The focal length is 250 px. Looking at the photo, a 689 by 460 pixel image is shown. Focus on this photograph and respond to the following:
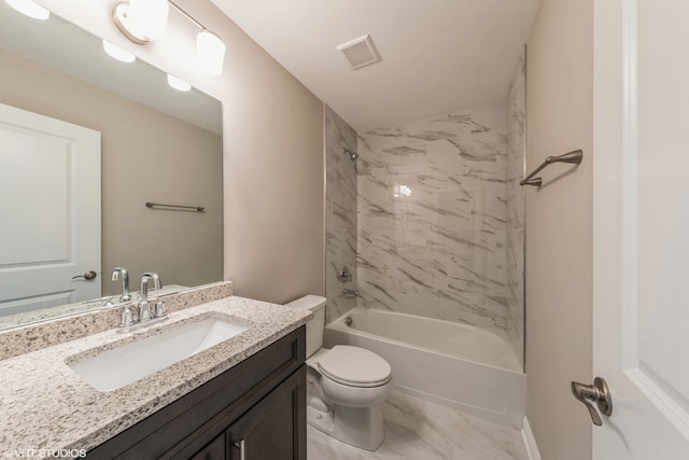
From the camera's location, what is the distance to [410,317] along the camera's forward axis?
8.42 feet

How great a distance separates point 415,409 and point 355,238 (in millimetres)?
1629

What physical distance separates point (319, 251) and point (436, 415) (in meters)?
1.45

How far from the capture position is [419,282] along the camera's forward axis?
102 inches

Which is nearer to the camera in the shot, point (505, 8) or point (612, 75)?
point (612, 75)

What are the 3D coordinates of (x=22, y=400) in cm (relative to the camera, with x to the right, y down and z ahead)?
(-68, 36, 52)

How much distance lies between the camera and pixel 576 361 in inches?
33.5

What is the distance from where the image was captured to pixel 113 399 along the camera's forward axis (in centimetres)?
52

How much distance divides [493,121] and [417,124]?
685mm

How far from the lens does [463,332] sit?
7.59ft

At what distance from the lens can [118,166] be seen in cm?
96

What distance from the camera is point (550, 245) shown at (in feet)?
3.73

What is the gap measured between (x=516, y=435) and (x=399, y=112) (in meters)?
2.60

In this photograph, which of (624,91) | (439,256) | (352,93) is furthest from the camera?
(439,256)

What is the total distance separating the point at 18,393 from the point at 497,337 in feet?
8.62

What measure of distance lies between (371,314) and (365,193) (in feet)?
4.36

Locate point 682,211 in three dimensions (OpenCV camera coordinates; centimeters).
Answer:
(41, -2, 30)

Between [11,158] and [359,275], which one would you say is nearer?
[11,158]

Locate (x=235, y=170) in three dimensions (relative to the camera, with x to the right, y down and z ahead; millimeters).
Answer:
(-618, -335, 1410)

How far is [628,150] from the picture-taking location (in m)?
0.39

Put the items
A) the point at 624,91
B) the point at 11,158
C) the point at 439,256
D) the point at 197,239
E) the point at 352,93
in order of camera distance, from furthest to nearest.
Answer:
the point at 439,256, the point at 352,93, the point at 197,239, the point at 11,158, the point at 624,91

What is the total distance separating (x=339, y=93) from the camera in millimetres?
2062
